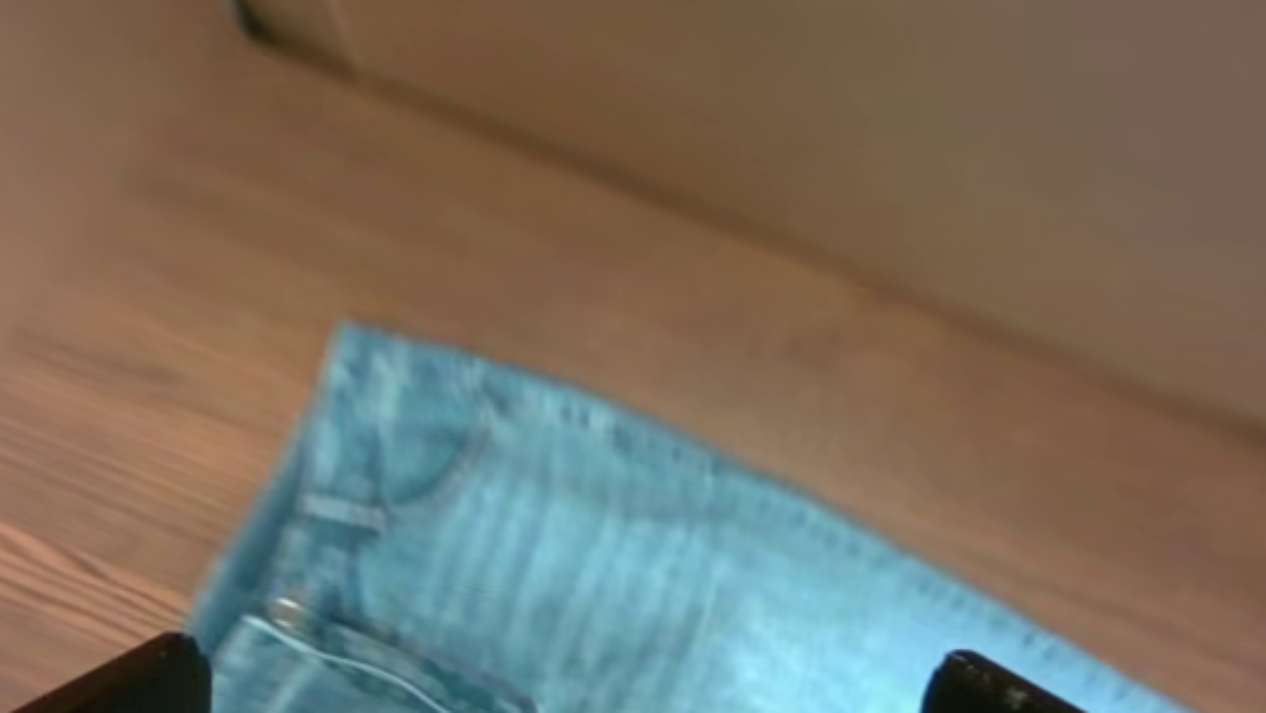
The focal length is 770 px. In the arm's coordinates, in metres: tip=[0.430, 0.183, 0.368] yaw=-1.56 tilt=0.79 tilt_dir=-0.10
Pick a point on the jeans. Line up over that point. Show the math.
Jeans: pixel (540, 624)
Where the gripper would land: (497, 670)
Error right in the picture ≈ 0.024 m
Error up in the picture ≈ 0.027 m
Picture right, in the arm's axes = (cos(yaw), sin(yaw)) = (cos(-1.56), sin(-1.56)) = (0.011, -1.000)
Picture up, in the arm's axes = (-sin(yaw), cos(yaw)) = (1.000, 0.011)
Move = error right × picture right + error up × picture up = 0.024 × (0.011, -1.000) + 0.027 × (1.000, 0.011) = (0.027, -0.024) m
Target = tip + move = (0.430, 0.183) + (0.027, -0.024) = (0.457, 0.159) m
Length of the move = √(0.027² + (-0.024)²) = 0.036 m
Already lined up (within 0.02 m)? 0.036 ≥ 0.02, so no
